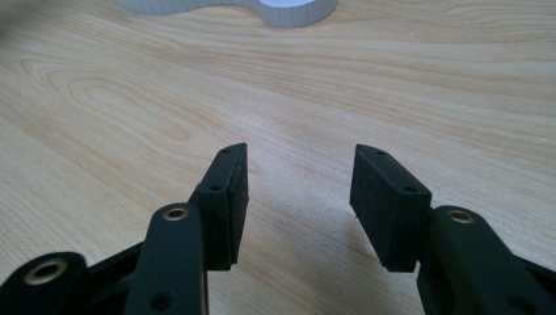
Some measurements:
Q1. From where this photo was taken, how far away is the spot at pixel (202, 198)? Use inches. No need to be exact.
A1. That's 3 inches.

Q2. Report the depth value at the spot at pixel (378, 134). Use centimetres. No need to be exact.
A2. Approximately 14 centimetres.

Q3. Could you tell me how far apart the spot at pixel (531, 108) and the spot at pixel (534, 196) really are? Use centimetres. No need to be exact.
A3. It comes to 5 centimetres.

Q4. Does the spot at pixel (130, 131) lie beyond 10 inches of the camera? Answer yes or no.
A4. No

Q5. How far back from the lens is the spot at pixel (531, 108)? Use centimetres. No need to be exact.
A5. It's 13 centimetres away.

